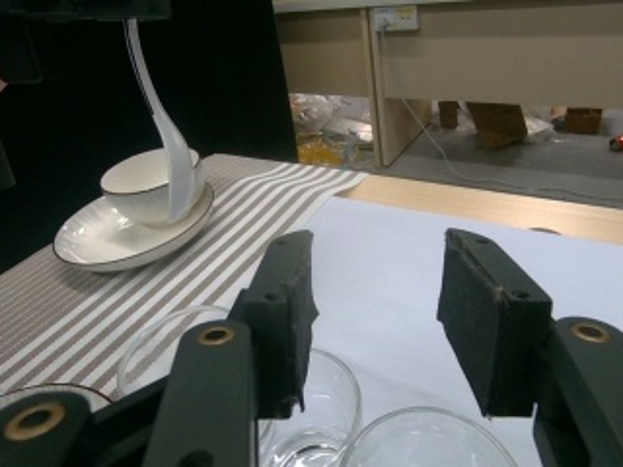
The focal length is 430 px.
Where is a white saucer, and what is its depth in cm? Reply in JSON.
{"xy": [104, 244], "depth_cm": 49.8}
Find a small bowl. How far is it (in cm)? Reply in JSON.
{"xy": [135, 179], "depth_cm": 51.5}
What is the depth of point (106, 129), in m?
1.03
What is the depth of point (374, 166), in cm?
202.5
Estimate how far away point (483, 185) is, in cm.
176.9
